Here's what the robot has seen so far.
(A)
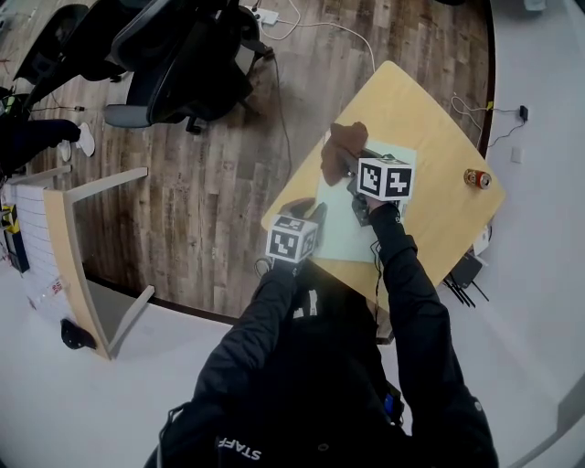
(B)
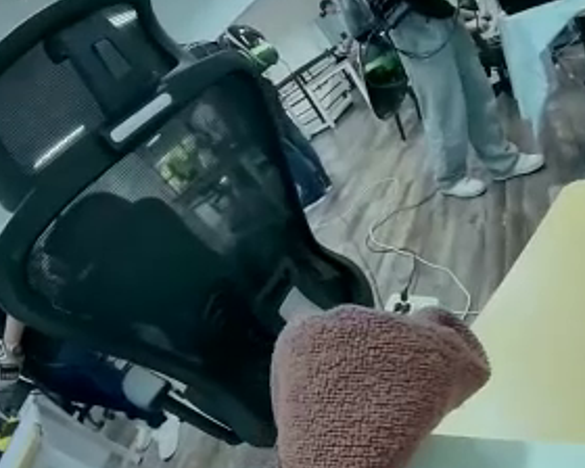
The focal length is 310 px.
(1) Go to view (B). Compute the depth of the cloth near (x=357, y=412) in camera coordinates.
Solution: 66 millimetres from the camera.
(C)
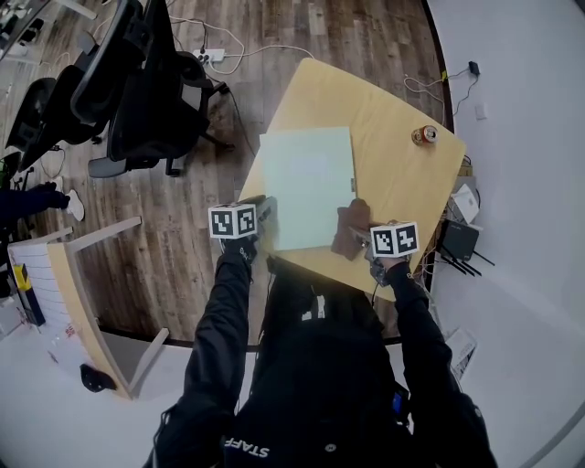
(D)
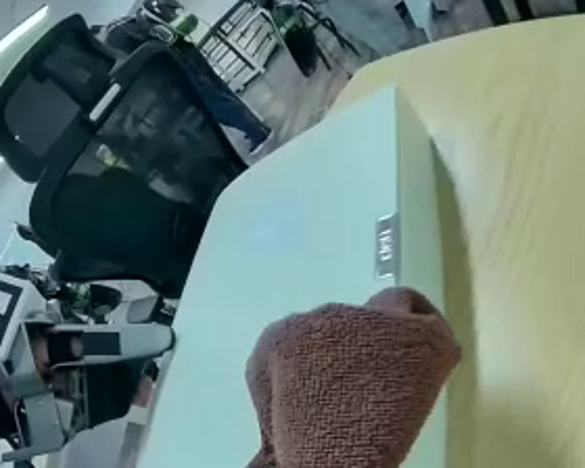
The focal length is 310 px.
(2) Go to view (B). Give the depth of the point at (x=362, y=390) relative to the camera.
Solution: I'd estimate 69 millimetres.
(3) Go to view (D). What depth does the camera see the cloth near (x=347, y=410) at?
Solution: It's roughly 67 millimetres from the lens.
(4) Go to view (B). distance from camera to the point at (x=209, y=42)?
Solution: Looks like 2243 millimetres.
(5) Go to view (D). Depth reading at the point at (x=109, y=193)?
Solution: The camera is 623 millimetres from the point at (x=109, y=193).
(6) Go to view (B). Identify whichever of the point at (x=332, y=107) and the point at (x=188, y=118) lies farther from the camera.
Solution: Farther: the point at (x=332, y=107)
